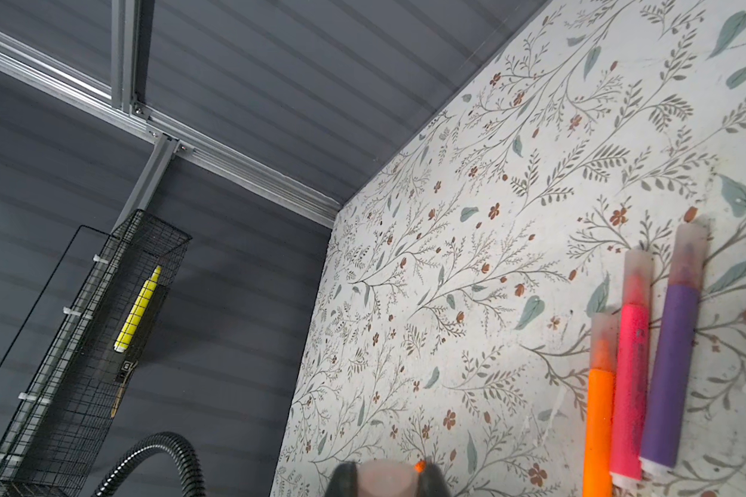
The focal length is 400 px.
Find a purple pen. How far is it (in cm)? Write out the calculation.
Location: (680, 313)
Endpoints: (655, 475), (691, 222)
Apparent size = sqrt((691 - 655)**2 + (475 - 222)**2) = 256 px
Real size ~ 13.6 cm
Depth = focal length * real size / apparent size = 400 * 13.6 / 256 = 21.2 cm
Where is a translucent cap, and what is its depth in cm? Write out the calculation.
Location: (691, 243)
Endpoints: (684, 285), (693, 223)
Apparent size = sqrt((693 - 684)**2 + (285 - 223)**2) = 63 px
Real size ~ 3.7 cm
Depth = focal length * real size / apparent size = 400 * 3.7 / 63 = 23.5 cm
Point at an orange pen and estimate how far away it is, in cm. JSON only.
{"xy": [604, 328], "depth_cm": 26.1}
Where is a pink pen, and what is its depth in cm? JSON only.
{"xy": [632, 375], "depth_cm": 23.4}
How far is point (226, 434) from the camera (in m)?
0.716
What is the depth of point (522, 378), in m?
0.316
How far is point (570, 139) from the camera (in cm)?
36.3
